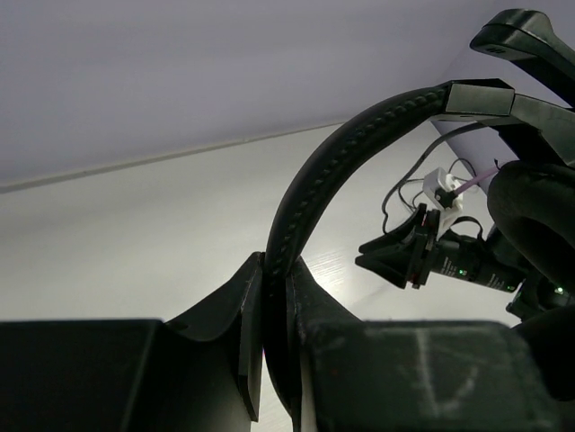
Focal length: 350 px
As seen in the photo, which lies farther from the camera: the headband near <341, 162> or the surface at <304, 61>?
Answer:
the surface at <304, 61>
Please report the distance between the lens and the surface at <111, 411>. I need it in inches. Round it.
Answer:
1 in
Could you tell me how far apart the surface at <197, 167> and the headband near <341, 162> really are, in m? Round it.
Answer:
0.68 m
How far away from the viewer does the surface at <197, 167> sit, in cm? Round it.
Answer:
76 cm
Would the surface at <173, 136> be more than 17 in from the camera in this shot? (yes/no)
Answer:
yes
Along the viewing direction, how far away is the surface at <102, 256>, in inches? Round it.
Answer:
24 in
